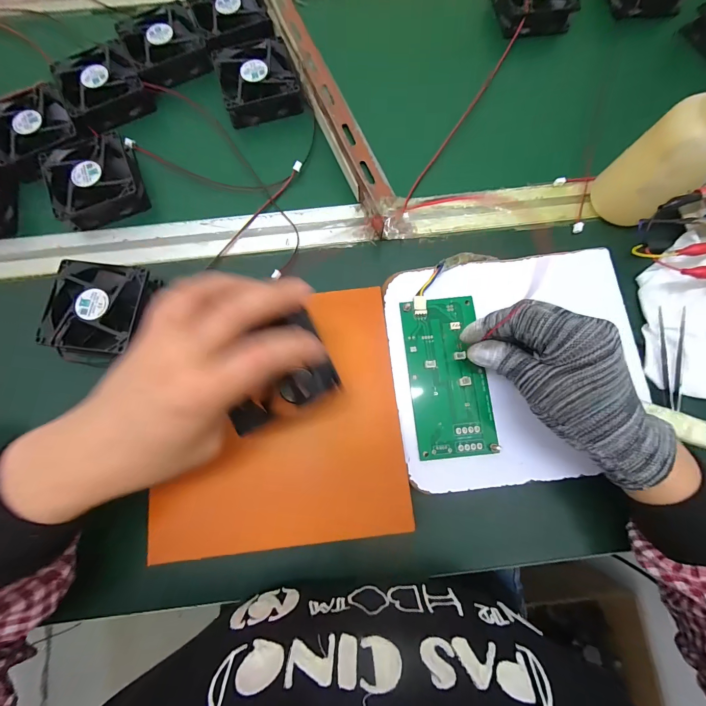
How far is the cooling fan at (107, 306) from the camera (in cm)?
29.9
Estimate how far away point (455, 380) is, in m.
0.277
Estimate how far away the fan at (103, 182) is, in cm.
33.2
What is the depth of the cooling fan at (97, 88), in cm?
35.8
